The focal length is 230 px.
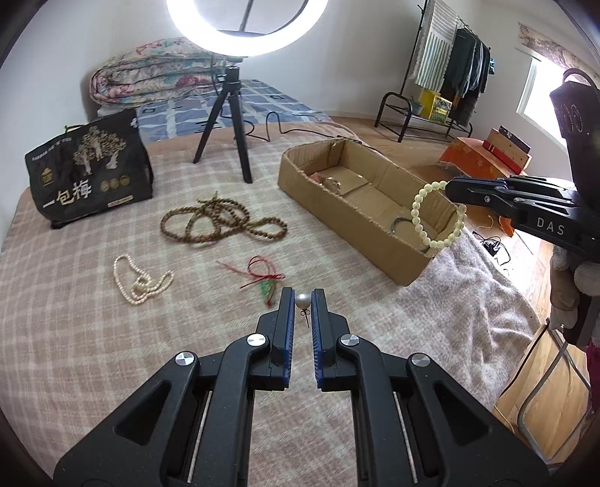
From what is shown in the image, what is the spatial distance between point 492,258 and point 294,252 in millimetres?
407

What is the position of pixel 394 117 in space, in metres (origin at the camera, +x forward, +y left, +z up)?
(2.040, -0.982, 1.237)

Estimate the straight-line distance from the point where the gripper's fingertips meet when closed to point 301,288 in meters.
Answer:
0.12

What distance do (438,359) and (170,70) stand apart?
127.5 cm

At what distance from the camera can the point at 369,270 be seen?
0.925 ft

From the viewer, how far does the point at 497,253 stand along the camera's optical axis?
2.714ft

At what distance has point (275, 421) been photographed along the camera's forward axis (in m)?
0.15

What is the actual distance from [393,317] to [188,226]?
0.28m

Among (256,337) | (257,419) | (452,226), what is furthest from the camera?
(452,226)

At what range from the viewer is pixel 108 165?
24.3 centimetres

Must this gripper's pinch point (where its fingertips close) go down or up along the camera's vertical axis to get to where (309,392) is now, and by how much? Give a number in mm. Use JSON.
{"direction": "down", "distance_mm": 105}

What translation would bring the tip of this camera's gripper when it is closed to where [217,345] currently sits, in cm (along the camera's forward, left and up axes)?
(5.9, 7.8, -6.8)

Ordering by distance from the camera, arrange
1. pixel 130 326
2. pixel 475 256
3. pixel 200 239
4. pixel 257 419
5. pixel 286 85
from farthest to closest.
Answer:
pixel 286 85 → pixel 475 256 → pixel 200 239 → pixel 130 326 → pixel 257 419

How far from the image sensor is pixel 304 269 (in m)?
0.27

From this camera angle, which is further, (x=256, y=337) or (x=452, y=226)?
(x=452, y=226)

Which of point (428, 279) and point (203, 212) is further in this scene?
point (203, 212)

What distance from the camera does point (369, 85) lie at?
1.73m

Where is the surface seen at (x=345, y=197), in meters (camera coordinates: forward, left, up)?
(0.374, -0.074, 0.063)

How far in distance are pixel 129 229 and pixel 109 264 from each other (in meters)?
0.06

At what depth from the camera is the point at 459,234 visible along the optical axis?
6.44 inches

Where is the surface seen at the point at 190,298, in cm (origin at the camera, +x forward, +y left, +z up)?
(21.8, 11.6, -6.5)

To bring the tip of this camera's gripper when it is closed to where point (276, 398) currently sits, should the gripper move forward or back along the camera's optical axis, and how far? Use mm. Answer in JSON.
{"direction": "forward", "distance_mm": 34}

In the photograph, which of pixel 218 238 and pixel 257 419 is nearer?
pixel 257 419

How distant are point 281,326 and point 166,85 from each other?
1.17 m

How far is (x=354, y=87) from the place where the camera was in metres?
1.71

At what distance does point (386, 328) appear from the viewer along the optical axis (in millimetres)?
228

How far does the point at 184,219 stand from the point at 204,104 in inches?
28.36
